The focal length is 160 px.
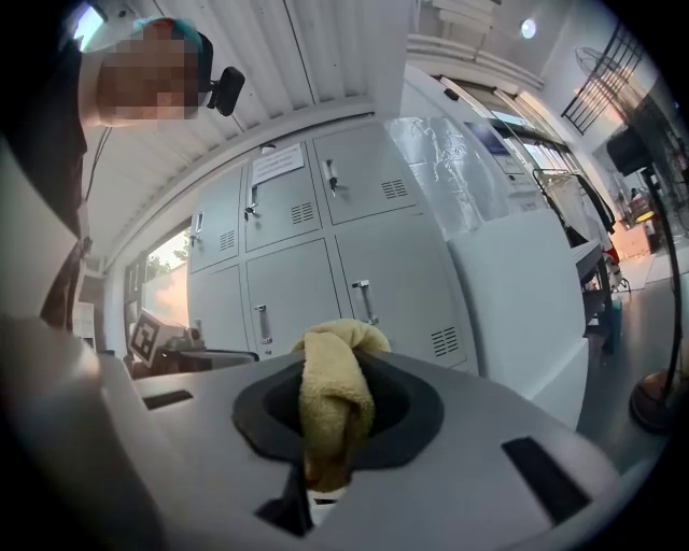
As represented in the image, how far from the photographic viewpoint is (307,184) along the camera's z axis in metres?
0.499

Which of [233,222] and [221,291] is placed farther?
[233,222]

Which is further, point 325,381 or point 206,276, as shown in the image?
point 206,276

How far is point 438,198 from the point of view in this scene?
51.5 cm

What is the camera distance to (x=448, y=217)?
1.630 feet

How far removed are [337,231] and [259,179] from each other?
0.395 m

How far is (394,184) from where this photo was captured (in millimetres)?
462

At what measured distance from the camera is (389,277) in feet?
1.344

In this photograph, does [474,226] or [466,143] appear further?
[466,143]

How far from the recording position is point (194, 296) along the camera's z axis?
1.567 feet

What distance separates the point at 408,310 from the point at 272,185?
0.599 m

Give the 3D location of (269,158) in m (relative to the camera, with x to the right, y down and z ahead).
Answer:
(-0.308, -0.461, 0.552)

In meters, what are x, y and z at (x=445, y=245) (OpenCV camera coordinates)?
(0.277, -0.071, 0.406)

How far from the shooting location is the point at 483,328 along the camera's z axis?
34.9 cm

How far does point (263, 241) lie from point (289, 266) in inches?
5.09

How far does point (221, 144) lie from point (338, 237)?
183.3cm

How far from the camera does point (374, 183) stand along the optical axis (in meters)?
0.470

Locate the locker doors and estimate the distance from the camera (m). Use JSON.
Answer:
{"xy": [312, 280], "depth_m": 0.432}

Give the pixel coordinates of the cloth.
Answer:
(332,405)
